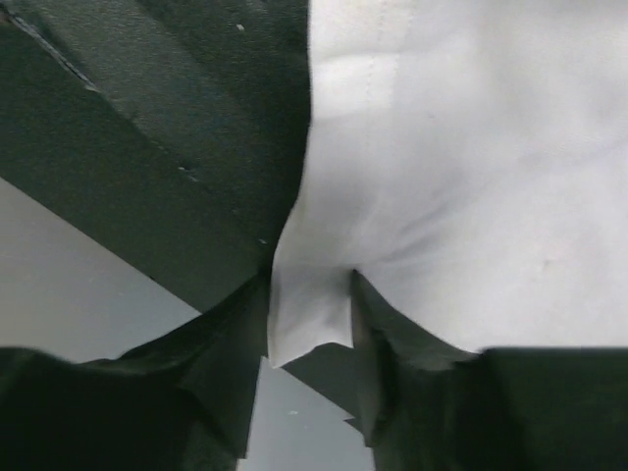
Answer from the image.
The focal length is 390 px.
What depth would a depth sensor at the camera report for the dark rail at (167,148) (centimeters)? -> 11.4 centimetres.
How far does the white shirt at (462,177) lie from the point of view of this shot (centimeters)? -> 11.7 centimetres.
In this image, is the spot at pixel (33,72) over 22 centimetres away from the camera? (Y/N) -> N.
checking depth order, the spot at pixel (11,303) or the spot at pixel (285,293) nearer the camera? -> The spot at pixel (285,293).
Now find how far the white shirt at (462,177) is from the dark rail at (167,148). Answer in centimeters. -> 8.9 centimetres.
